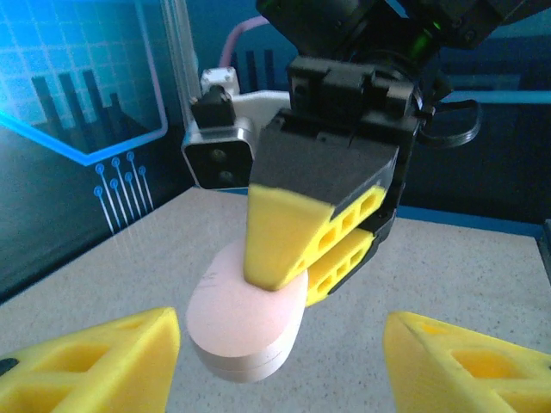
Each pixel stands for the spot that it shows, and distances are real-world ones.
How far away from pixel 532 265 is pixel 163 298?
0.529 metres

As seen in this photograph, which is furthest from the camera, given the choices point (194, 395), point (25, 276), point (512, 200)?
point (512, 200)

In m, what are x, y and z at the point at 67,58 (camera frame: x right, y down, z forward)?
(-0.347, -0.246, 0.554)

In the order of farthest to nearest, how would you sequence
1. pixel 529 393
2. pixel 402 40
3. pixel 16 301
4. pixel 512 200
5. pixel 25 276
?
1. pixel 512 200
2. pixel 25 276
3. pixel 16 301
4. pixel 402 40
5. pixel 529 393

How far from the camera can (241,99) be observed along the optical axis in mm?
192

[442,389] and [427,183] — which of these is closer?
[442,389]

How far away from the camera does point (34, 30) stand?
0.507m

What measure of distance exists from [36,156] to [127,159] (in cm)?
17.4

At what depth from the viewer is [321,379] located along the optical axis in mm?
343

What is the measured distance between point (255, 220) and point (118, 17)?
678 millimetres

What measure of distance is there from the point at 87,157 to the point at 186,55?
31.5cm

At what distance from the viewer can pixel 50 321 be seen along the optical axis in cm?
45.2

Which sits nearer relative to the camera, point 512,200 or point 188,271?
point 188,271

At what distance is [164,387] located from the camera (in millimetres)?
84

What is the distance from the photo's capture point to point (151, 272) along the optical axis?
0.535 m

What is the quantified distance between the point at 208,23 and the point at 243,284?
0.723 meters

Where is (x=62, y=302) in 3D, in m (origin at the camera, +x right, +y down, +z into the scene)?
(-0.311, 0.141, 0.485)

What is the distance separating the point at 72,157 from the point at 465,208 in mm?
723

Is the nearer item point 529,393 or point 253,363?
point 529,393

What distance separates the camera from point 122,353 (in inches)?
2.63

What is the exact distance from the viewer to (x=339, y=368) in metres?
0.353

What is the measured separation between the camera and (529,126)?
0.528 m

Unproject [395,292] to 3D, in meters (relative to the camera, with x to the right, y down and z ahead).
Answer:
(0.161, 0.116, 0.448)
